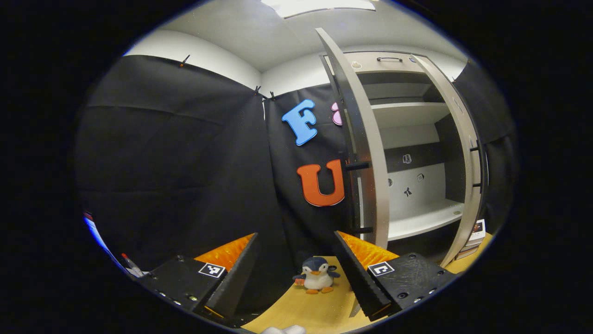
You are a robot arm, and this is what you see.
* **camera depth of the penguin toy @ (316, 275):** 19in.
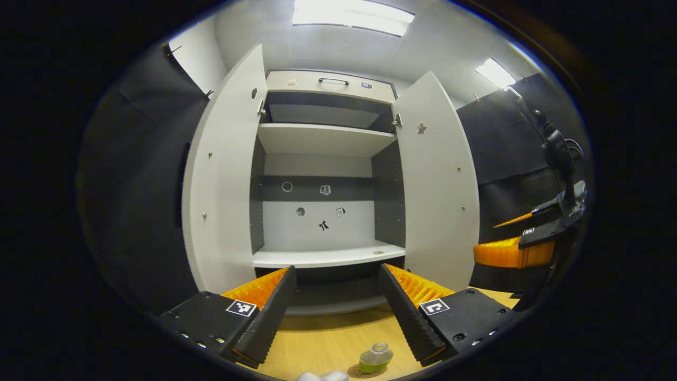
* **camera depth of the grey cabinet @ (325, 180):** 27in.
